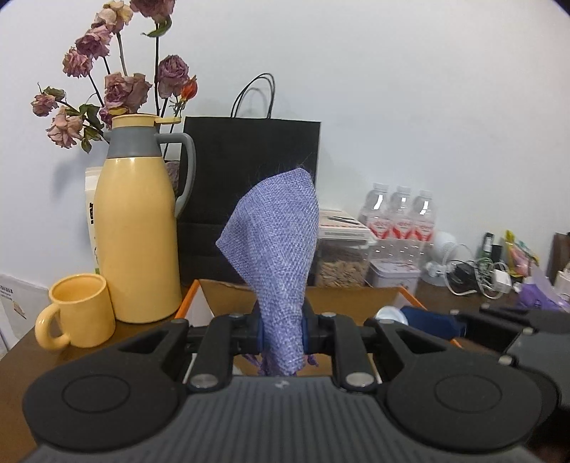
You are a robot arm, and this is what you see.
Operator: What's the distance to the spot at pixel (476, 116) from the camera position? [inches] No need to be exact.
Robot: 21 in
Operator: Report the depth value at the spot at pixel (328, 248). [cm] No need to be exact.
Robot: 48 cm
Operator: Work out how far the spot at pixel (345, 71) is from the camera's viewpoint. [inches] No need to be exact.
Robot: 20 in
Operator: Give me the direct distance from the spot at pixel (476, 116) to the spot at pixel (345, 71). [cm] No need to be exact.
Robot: 40 cm
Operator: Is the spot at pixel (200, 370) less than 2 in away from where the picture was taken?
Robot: nope
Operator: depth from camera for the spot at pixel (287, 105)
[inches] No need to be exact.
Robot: 21 in
